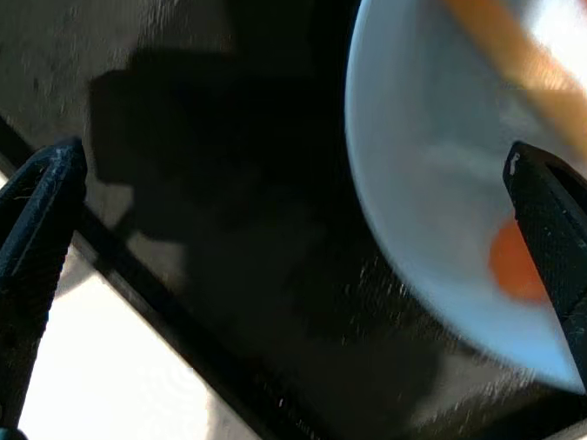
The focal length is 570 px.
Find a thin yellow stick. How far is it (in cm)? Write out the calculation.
Position in the image: (562, 103)
Endpoints: (550, 125), (585, 92)
Size in pixels = √((585 − 550)² + (125 − 92)²) = 48 px
Actual size ≈ 1.1 cm
Depth = focal length × actual size / size in pixels = 570 × 1.1 / 48 = 13.1 cm
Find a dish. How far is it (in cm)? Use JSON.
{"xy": [431, 129], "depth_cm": 14.4}
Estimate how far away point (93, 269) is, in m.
0.182
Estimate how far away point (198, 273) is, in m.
0.178
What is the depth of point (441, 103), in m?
0.143
